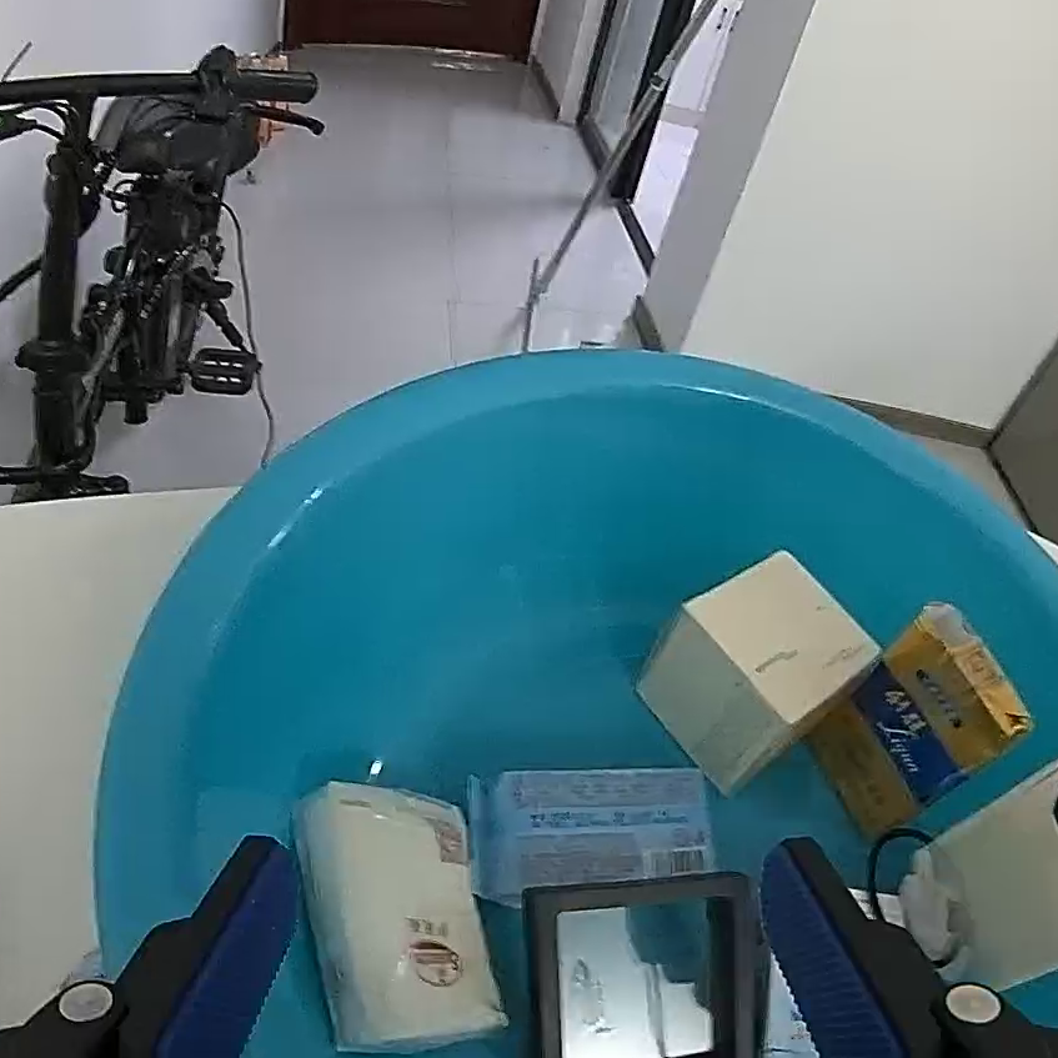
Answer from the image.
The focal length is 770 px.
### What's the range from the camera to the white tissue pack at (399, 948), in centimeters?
Approximately 19.0 centimeters

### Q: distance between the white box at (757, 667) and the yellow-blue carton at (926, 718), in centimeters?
Approximately 6.7 centimeters

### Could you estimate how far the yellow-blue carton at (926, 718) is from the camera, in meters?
Approximately 0.244 meters

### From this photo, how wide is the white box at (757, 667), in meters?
Approximately 0.079 meters

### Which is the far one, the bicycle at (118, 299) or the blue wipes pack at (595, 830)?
The bicycle

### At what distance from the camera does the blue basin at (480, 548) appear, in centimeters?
Approximately 26.2 centimeters

